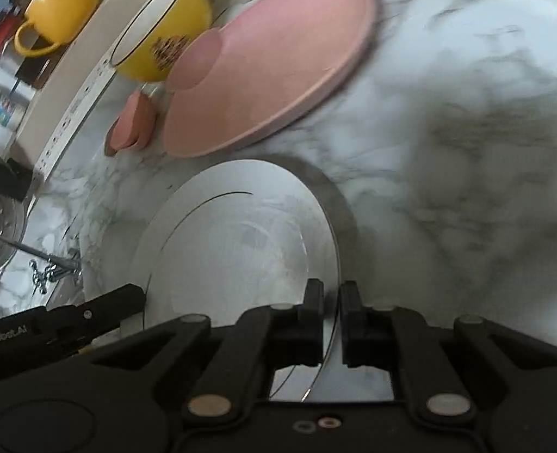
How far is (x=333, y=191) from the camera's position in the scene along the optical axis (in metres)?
0.21

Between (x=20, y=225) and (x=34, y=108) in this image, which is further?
(x=20, y=225)

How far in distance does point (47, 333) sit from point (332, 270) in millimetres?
153

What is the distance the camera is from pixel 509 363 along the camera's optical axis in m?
0.06

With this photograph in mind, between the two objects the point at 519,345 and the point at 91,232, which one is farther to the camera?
the point at 91,232

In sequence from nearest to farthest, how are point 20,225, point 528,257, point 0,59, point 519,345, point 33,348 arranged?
point 519,345 → point 528,257 → point 33,348 → point 0,59 → point 20,225

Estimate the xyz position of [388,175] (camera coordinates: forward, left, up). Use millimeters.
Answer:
(195, -54, 25)

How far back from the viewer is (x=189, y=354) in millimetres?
83

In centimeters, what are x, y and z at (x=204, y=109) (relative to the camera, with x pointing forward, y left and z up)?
(32.2, 6.2, 9.5)

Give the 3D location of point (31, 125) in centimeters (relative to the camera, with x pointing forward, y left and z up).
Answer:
(46.2, 33.9, 12.6)

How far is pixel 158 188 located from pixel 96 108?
21.7cm

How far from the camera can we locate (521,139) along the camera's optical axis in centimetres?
15.2

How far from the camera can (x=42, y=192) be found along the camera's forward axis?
20.10 inches

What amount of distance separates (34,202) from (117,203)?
20.8cm

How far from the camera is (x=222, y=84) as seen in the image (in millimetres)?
328

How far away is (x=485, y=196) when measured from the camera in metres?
0.16

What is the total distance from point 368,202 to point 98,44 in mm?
429

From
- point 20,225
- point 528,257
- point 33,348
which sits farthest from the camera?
point 20,225

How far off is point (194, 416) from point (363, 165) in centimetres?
17.3

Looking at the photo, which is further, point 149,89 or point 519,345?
point 149,89

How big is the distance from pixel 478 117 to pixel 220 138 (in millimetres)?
187

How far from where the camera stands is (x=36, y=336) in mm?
181

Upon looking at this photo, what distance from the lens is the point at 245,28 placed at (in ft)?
1.06
